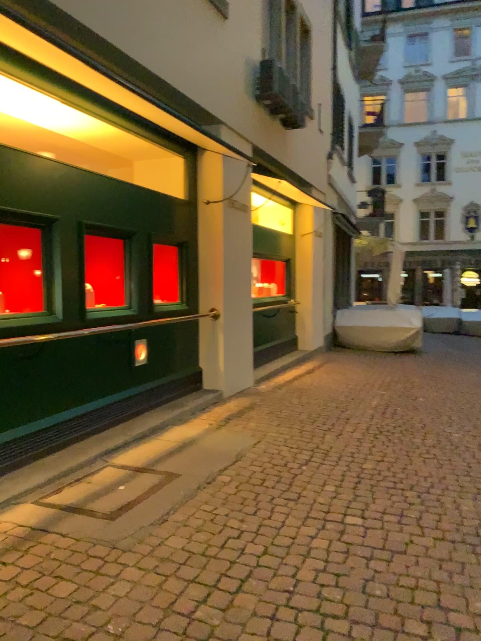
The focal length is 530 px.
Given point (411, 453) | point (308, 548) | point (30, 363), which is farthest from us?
point (411, 453)

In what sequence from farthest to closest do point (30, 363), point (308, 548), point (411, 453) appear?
point (411, 453) > point (30, 363) > point (308, 548)

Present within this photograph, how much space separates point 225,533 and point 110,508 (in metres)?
0.70

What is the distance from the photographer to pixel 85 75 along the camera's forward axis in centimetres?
319

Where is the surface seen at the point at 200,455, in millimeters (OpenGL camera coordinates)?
(-295, -1074, -4012)

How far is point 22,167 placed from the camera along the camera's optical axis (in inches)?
142

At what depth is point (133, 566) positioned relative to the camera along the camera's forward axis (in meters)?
2.47

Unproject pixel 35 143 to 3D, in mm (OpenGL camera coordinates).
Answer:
(-1439, 1202, -3742)

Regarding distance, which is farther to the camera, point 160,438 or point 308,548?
point 160,438

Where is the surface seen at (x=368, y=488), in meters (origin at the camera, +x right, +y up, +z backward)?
(0.85, -1.15, -3.50)

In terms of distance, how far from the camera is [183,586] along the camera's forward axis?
234 centimetres

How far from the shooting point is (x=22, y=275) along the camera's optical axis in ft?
13.0

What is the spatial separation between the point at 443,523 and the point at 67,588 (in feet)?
6.63

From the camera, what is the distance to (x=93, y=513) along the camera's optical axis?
297 centimetres

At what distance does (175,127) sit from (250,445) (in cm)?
266

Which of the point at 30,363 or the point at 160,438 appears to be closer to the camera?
the point at 30,363

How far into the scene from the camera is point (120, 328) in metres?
4.82

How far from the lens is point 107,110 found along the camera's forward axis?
434cm

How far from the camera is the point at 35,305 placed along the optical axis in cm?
405

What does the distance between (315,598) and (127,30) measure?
4.22 metres

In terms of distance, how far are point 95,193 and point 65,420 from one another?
6.06 feet

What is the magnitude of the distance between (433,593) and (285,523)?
34.6 inches
